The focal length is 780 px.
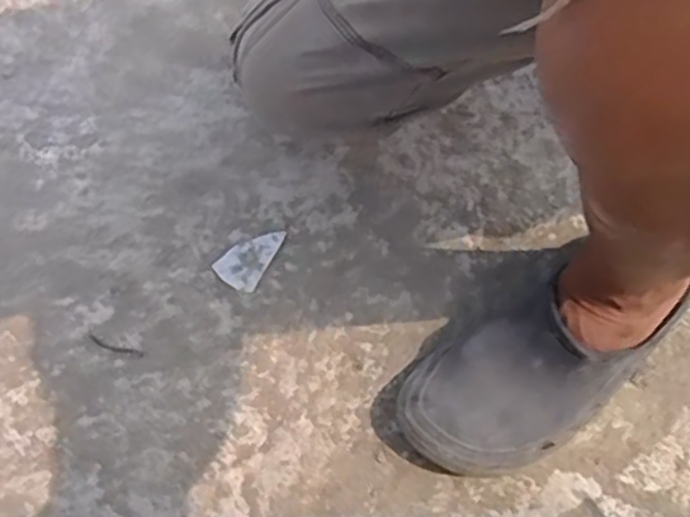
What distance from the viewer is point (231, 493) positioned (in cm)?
61.3

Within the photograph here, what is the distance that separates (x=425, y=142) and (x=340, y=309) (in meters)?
0.179

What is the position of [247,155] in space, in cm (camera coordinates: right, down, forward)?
(-8.8, -9.4, 70.8)

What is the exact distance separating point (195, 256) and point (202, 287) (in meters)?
0.028

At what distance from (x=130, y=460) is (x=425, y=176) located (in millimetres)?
352

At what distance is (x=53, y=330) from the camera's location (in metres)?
0.653

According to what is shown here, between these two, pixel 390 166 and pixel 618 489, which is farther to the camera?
pixel 390 166

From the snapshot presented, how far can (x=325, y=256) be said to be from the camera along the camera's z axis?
2.246 ft

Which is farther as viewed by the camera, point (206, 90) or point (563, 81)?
point (206, 90)

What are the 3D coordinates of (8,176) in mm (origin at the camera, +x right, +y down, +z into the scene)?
(-306, -74, 704)

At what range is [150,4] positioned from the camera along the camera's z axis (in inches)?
30.07

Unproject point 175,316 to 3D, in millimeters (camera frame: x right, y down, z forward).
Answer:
(-144, 49, 662)

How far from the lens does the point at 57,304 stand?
0.662 m

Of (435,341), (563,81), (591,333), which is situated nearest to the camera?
(563,81)

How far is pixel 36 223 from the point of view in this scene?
2.256 ft

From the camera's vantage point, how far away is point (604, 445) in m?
0.632

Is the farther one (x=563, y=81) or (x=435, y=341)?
(x=435, y=341)

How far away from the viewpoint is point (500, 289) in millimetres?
677

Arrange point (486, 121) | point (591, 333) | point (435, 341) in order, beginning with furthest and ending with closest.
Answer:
point (486, 121), point (435, 341), point (591, 333)

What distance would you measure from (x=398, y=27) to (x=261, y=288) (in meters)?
0.253

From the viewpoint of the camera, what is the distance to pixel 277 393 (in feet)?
2.113

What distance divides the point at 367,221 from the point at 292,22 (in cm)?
19.6

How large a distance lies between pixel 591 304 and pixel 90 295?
407mm
